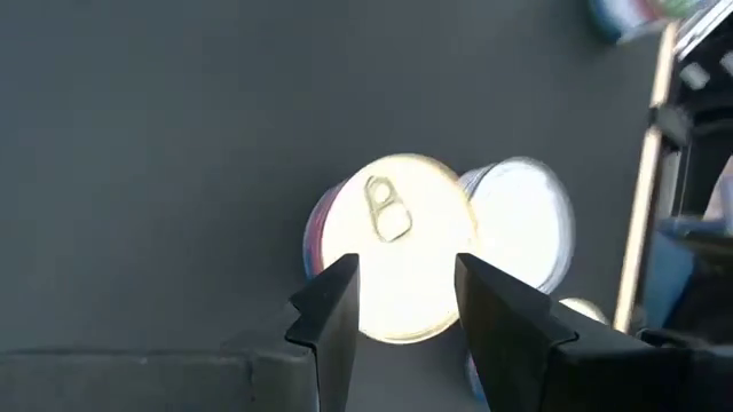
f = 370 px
What's the distance to the spot at pixel (32, 357) from the camera position? Answer in a sentence.

From the lens, the spot at pixel (32, 357) is about 3 cm away.

How far is the spot at pixel (514, 173) beyond the spot at pixel (458, 238) as seen from the camera? Answer in a sentence.

The range offset of the spot at pixel (514, 173) beyond the spot at pixel (458, 238) is 4 cm.

is the camera less than 40 cm away from the spot at pixel (685, 306)

No

Find the distance between the spot at pixel (194, 335) and the camera. Answer in a sentence.

From where the picture was taken, the spot at pixel (194, 335) is about 17 cm away.

For the spot at pixel (420, 20) and the spot at pixel (84, 161), whose distance to the camera is larger? Answer in a sentence.

Out of the spot at pixel (420, 20) and the spot at pixel (84, 161), the one further from the camera is the spot at pixel (420, 20).

distance the spot at pixel (420, 20) and the spot at pixel (194, 335)
Answer in a sentence.

Measured in 3D, the distance from the spot at pixel (420, 20) to the spot at pixel (194, 335) is 22 cm.

